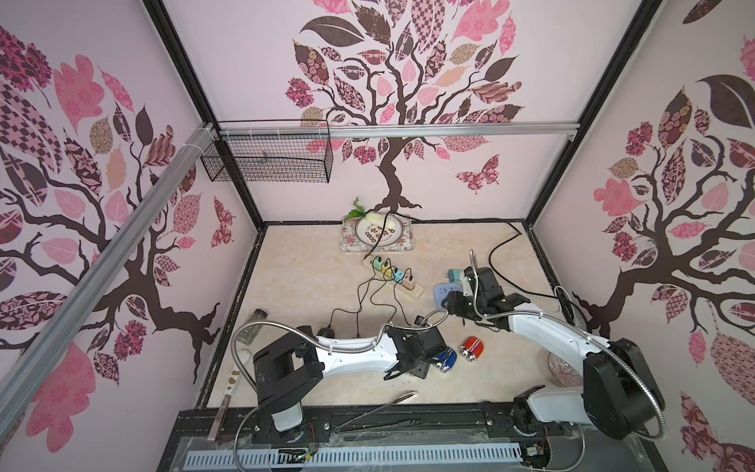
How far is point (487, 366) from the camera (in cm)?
85.4
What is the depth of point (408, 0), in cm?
70.3
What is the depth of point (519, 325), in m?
0.595
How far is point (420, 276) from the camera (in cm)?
106.4
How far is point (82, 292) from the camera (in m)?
0.510
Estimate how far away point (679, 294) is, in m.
0.654
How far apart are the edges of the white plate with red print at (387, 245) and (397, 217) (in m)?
0.138
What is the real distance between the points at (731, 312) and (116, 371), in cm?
125.0
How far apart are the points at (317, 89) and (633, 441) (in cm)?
129.0
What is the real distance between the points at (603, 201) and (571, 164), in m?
0.218
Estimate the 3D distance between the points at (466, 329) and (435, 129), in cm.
66.4
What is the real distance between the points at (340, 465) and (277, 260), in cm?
70.5
